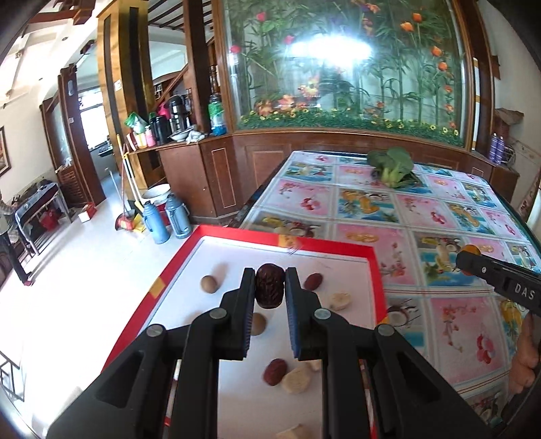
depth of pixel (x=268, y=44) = 38.9 inches
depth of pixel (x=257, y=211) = 15.1 inches
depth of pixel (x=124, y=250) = 59.2 inches
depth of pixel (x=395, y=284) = 9.0 inches
